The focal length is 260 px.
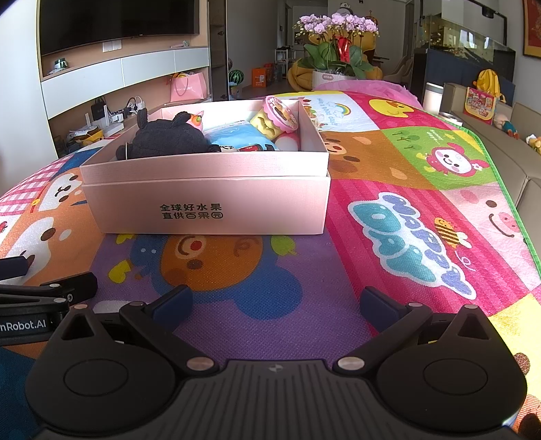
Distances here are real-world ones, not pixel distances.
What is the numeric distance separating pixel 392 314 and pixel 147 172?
0.559 ft

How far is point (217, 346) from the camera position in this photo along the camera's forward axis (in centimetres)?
12.5

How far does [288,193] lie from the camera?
173 mm

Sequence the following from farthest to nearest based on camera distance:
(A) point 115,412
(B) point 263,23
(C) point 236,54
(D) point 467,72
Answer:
(B) point 263,23 → (C) point 236,54 → (D) point 467,72 → (A) point 115,412

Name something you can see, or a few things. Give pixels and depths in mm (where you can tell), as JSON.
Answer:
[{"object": "cartoon play mat", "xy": [392, 189], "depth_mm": 273}, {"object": "fish tank", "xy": [464, 41]}, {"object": "black plush toy", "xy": [166, 140], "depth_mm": 217}, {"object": "beige sofa", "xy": [517, 155]}, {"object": "yellow-and-pink toy cake", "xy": [277, 118], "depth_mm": 284}, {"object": "pink cardboard box", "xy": [210, 202], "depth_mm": 177}]

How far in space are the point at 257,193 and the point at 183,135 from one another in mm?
108

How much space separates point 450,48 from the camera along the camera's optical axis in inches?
55.93

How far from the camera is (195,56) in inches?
70.62

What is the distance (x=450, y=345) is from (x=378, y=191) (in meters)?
0.227

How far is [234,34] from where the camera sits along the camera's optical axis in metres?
2.891

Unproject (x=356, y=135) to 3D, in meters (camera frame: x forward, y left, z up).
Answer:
(0.419, -0.152, 0.150)

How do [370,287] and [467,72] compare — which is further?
[467,72]

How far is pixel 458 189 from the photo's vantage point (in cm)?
29.3

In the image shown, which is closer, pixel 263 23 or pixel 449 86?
pixel 449 86

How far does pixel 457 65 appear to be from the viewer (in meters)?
1.375

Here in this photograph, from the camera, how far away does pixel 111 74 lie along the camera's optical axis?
42.17 inches

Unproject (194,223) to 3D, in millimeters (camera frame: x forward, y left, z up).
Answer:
(188, 58, -2)

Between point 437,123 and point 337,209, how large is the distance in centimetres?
43.5
